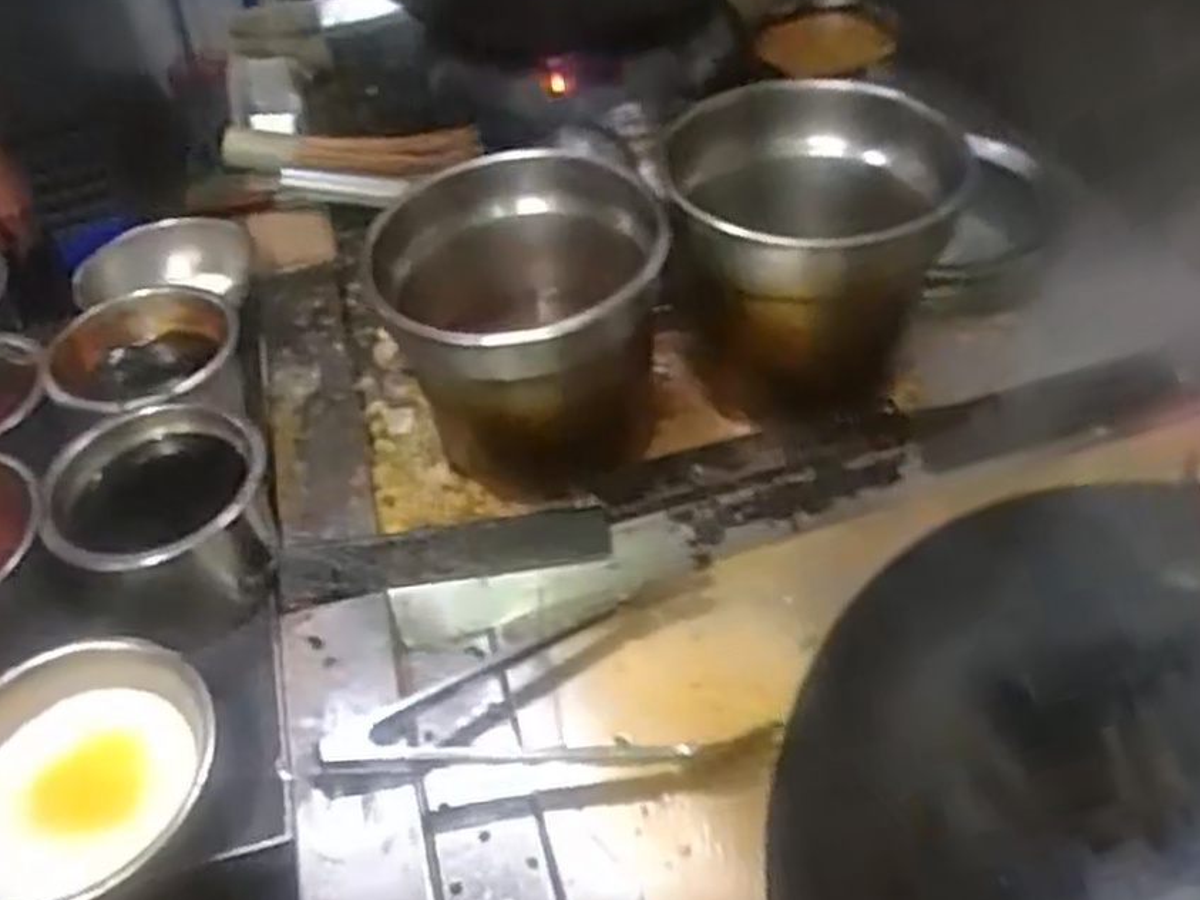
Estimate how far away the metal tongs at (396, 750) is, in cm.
71.5
